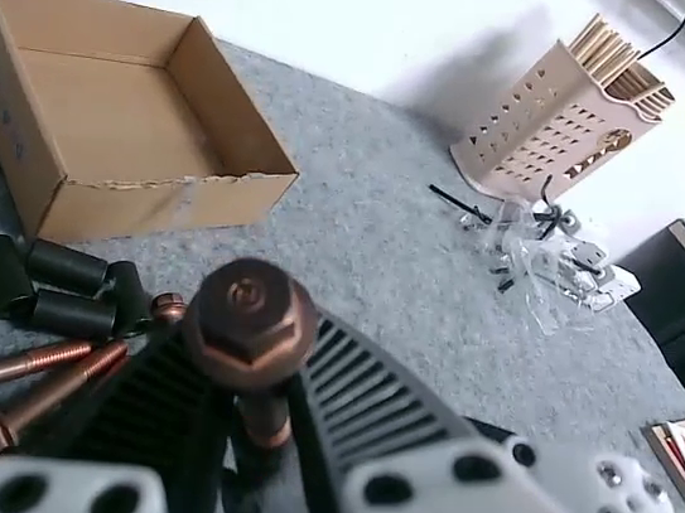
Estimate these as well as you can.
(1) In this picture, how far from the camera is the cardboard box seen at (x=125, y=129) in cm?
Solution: Approx. 36.4 centimetres.
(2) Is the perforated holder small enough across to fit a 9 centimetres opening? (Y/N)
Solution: N.
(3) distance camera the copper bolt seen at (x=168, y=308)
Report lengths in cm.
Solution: Approx. 27.8 centimetres.
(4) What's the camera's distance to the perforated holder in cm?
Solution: Approx. 55.8 centimetres.
